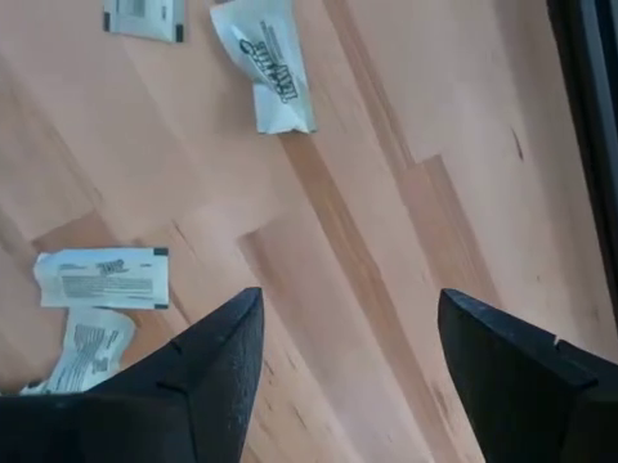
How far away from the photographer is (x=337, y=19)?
19.0cm

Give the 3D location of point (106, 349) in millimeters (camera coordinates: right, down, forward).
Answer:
(-111, 65, 231)

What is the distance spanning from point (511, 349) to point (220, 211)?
0.166 metres

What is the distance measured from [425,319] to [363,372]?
5.0 cm

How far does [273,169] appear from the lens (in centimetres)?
21.0

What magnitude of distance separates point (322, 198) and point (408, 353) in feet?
0.369

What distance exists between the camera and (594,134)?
0.212 metres

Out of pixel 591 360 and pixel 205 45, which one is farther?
pixel 205 45

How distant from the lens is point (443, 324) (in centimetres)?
10.3

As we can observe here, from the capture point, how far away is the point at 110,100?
19.2cm

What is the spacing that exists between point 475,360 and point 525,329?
0.48 inches

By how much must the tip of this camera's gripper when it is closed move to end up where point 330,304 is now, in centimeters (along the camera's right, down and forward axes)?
(-0.1, 2.2, 13.0)

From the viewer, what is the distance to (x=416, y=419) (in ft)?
0.897

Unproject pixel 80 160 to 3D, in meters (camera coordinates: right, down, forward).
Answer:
(-0.108, -0.034, 0.199)

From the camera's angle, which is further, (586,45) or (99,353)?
(99,353)

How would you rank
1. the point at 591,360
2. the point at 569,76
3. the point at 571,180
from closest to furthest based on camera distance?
the point at 591,360 → the point at 569,76 → the point at 571,180

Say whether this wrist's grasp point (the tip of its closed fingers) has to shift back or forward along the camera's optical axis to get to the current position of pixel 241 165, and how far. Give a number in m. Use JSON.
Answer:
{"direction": "forward", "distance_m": 0.099}

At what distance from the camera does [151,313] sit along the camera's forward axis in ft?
0.753

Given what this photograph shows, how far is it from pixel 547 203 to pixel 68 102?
0.816 feet

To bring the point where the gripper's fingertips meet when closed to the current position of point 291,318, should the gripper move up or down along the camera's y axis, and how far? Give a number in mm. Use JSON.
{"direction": "down", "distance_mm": 30}

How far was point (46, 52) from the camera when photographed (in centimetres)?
18.3

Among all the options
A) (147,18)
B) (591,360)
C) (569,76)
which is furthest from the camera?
(569,76)

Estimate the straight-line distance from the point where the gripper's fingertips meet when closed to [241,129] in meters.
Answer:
0.124

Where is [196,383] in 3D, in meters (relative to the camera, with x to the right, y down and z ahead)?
(-0.017, 0.023, 0.063)

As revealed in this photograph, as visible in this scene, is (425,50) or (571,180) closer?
(425,50)

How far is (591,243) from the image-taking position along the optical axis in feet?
0.796

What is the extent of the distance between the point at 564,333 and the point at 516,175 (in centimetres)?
11.4
